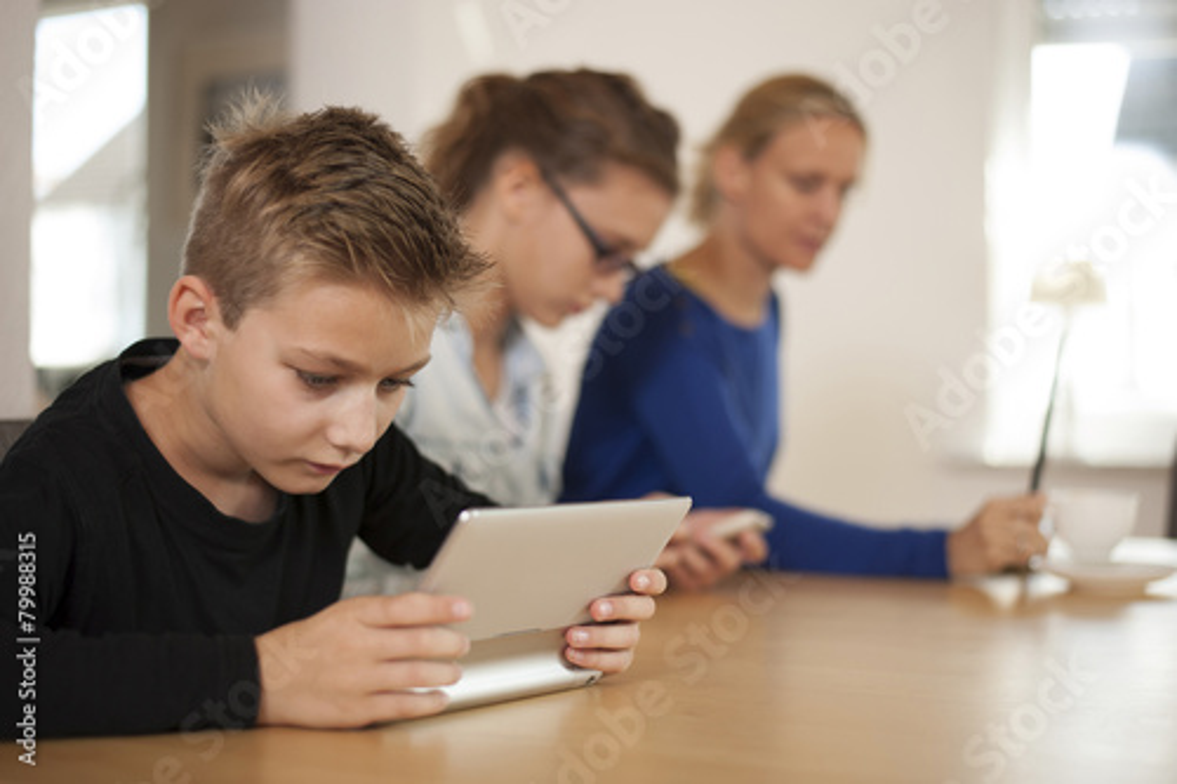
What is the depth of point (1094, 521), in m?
1.73
